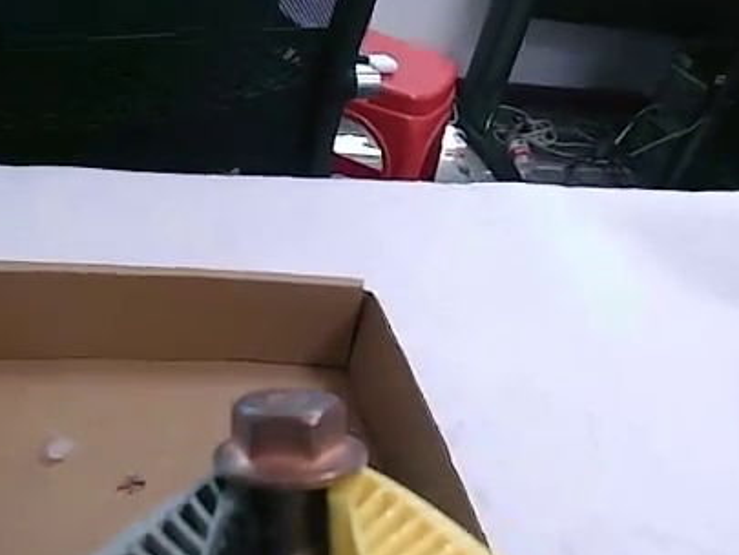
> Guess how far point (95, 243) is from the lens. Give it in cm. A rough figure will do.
38 cm
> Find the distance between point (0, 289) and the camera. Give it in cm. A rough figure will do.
28 cm
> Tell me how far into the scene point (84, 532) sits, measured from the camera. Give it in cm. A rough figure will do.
25 cm
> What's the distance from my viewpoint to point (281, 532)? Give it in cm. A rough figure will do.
11 cm
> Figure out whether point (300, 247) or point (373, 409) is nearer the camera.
Point (373, 409)
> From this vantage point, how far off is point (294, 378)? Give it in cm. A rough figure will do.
35 cm
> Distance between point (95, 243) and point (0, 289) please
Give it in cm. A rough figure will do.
11 cm
